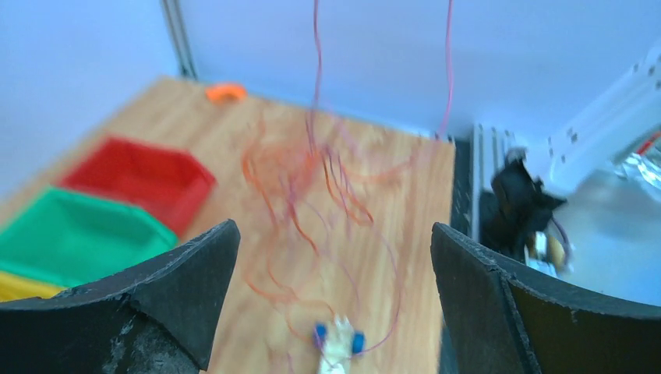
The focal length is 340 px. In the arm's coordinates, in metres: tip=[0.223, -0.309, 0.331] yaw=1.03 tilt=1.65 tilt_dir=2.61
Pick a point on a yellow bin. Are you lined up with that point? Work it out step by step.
Yellow bin: pixel (19, 287)
Where the gripper would land if it went straight down: below the image
Offset right in the image ≈ -0.338 m
Offset up in the image ≈ 0.083 m
Image right, in the arm's axes = (cos(yaw), sin(yaw)) = (cos(1.03), sin(1.03)) = (0.515, 0.857)
Image up, in the arm's axes = (-sin(yaw), cos(yaw)) = (-0.857, 0.515)
Move = offset right * image right + offset up * image up = -0.338 * (0.515, 0.857) + 0.083 * (-0.857, 0.515) = (-0.245, -0.247) m
Target = tip + move = (0.223, -0.309) + (-0.245, -0.247) = (-0.022, -0.556) m
Distance to move = sqrt((-0.245)^2 + (-0.247)^2) = 0.348 m
Lined up (within 0.02 m)? 0.348 >= 0.02, so no
